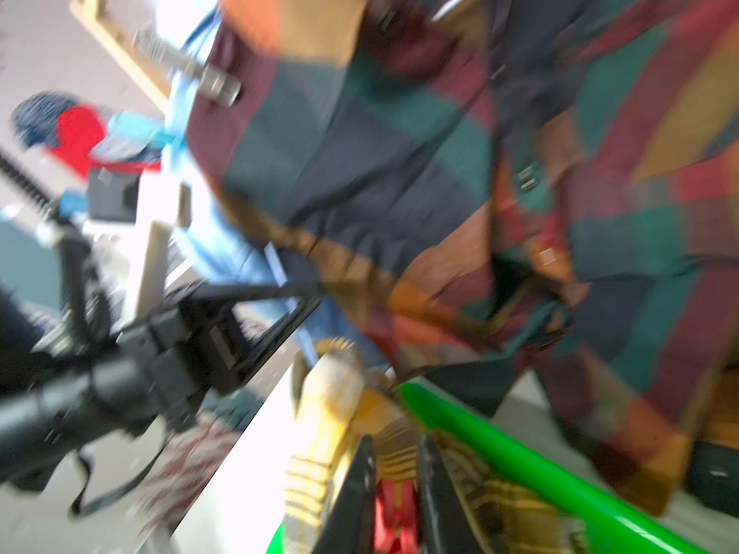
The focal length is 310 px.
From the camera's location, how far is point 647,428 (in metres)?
0.246

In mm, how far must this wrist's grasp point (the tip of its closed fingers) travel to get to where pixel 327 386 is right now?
122

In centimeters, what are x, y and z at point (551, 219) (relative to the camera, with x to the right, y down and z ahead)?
(16.4, -4.9, 26.6)

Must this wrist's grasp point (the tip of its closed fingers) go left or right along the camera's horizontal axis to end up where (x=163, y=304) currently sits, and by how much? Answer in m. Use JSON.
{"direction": "left", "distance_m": 0.122}

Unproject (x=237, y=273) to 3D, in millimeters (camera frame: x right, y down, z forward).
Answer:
(-139, -4, 343)

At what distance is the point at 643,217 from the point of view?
0.237 metres

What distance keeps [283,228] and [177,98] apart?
14.2cm

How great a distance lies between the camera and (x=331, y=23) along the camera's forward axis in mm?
168

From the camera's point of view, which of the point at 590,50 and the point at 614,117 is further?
the point at 614,117

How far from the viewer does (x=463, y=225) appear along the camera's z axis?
0.258 metres

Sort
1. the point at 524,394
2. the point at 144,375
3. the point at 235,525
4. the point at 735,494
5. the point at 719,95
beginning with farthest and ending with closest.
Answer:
the point at 235,525, the point at 524,394, the point at 735,494, the point at 719,95, the point at 144,375

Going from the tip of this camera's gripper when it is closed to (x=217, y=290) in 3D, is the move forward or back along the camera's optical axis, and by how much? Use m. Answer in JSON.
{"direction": "forward", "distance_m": 0.117}

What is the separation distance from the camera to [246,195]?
0.246 m

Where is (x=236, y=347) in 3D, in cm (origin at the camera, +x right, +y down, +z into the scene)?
(-8.9, 4.4, 21.9)

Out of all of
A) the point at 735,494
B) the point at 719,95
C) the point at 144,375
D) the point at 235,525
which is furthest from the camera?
the point at 235,525

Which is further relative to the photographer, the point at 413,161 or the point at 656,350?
the point at 656,350

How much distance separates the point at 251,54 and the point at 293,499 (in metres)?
0.254

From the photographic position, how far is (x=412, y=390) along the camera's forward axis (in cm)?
36.4

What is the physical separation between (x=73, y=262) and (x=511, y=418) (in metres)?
0.421

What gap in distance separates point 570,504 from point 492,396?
14.7 cm

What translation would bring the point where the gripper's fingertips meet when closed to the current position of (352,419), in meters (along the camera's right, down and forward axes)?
(-0.019, 0.036, 0.108)

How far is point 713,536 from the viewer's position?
221 millimetres

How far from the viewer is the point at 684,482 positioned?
24.5cm

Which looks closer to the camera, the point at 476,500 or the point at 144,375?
the point at 144,375

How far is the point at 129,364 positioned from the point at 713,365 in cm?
39.4

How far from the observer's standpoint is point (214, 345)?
201 mm

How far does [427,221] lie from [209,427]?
72.3 cm
